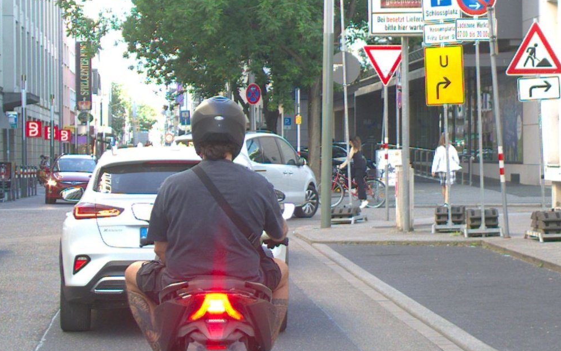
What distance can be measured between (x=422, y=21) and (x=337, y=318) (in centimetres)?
1307

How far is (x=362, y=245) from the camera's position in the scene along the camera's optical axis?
1120 inches

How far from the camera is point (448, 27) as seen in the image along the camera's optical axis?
29.6 m

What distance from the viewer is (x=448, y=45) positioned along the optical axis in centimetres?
2962

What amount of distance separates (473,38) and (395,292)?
28.1ft

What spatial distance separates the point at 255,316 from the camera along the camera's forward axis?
849cm

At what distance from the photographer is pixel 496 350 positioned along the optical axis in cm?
1459

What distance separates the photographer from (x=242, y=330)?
838 centimetres

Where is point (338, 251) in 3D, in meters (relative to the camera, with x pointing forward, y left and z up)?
(27.52, -0.82, -1.06)

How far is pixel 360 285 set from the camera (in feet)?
70.4

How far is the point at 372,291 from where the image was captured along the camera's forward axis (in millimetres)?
20509

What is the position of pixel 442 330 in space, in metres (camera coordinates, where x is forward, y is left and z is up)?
(16.34, -1.36, -1.30)

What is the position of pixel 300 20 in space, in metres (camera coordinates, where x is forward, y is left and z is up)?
(50.99, -0.52, 4.06)

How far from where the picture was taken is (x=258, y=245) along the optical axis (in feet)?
29.1
